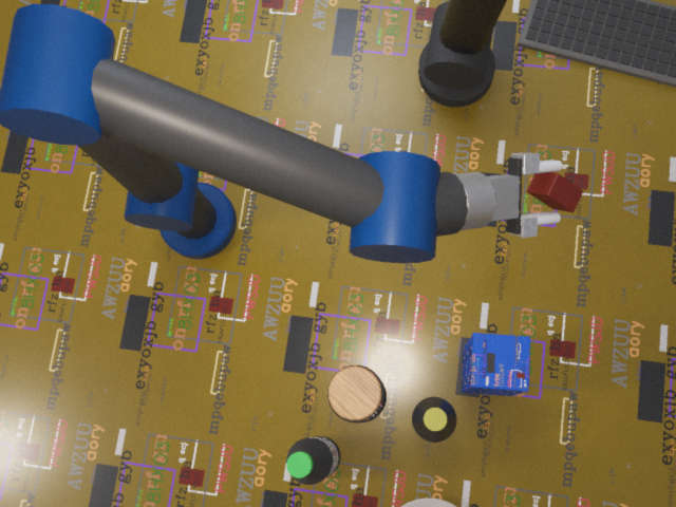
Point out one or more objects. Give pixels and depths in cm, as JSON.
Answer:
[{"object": "block", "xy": [555, 191], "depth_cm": 90.6}, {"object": "bottle", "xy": [434, 419], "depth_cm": 101.3}, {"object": "jar", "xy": [356, 394], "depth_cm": 103.7}]

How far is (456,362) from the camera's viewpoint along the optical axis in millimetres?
1166

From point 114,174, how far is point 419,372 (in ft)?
1.774

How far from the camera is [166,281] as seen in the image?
48.62 inches

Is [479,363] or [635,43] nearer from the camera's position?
[479,363]

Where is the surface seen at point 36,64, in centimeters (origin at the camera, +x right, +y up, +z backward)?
(-26.2, 16.4, -67.4)

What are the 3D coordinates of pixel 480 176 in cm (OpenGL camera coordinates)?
(15.7, 8.5, -85.7)

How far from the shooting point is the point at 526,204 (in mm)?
1208

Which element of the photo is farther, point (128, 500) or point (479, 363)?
point (128, 500)

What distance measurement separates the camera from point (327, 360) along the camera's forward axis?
1.184 metres

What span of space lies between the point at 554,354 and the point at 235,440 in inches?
19.54

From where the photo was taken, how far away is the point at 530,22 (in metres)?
1.253

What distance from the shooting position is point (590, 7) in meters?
1.249

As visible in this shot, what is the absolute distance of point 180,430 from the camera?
1.183 meters

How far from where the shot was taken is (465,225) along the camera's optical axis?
85.0cm

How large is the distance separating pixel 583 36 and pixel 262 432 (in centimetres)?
80.2

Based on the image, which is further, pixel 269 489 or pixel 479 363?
pixel 269 489

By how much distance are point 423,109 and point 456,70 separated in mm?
127
